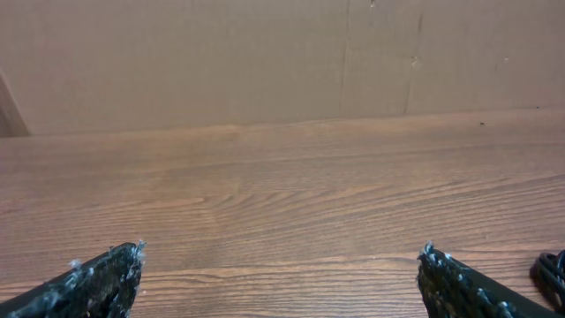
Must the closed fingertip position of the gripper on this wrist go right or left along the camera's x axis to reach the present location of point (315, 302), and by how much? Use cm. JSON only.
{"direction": "right", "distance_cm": 3.0}

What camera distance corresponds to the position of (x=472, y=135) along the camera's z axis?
0.531 metres

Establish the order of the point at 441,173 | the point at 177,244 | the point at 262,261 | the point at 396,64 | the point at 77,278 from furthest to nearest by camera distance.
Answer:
the point at 396,64
the point at 441,173
the point at 177,244
the point at 262,261
the point at 77,278

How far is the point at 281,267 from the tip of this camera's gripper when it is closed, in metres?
0.212

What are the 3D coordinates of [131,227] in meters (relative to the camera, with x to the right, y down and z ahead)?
(-0.188, 0.084, 0.352)

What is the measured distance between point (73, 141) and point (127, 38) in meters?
0.237

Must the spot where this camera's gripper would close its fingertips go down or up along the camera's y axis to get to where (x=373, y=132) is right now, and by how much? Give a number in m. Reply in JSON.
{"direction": "up", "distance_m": 0.087}

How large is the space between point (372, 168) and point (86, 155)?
1.654 feet

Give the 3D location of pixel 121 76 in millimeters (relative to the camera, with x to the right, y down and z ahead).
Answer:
(-318, -163, 558)

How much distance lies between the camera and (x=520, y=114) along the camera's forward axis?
23.96 inches

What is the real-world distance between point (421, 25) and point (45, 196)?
27.60 inches

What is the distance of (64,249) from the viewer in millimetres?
325

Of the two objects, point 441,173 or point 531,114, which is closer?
point 441,173

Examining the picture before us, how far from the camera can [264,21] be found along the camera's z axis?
52.8cm

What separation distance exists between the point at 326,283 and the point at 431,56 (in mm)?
515

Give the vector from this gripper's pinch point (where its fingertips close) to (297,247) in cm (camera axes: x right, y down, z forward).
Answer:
(1.7, 6.3, 21.9)

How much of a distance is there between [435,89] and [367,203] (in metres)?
0.381

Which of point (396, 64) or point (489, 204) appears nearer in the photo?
point (489, 204)

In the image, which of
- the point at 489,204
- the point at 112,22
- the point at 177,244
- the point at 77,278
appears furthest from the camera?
the point at 112,22

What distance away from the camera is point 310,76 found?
0.580 meters

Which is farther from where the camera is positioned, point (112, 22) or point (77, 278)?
point (112, 22)

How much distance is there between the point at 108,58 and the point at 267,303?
53.4 centimetres

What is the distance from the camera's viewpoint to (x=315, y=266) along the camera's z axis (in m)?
0.293

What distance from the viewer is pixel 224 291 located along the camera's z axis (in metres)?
0.271

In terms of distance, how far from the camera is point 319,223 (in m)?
0.346

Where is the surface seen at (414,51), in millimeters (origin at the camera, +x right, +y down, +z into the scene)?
(262, -216, 571)

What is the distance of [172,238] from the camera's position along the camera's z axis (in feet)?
1.098
